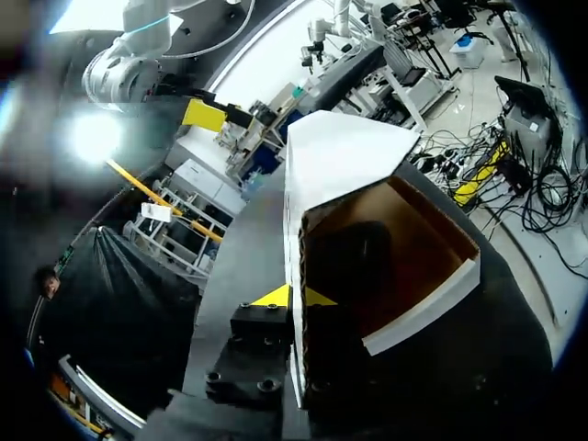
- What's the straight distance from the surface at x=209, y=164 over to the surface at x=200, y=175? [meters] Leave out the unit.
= 0.49
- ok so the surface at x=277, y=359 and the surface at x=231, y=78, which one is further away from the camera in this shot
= surface at x=231, y=78
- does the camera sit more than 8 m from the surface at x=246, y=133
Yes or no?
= no
